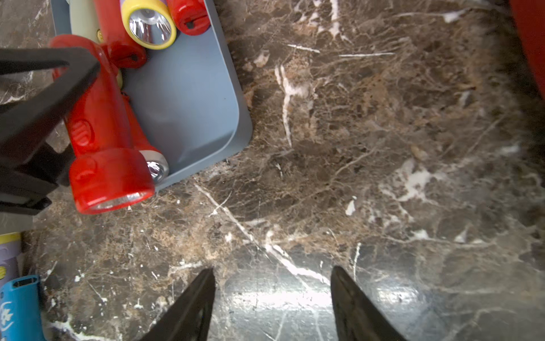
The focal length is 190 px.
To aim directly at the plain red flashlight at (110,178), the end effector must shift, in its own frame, up.
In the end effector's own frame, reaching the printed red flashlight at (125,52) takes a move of 15.5 cm to the left, 10.1 cm up and 16.8 cm forward.
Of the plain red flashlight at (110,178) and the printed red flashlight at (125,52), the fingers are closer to the plain red flashlight.
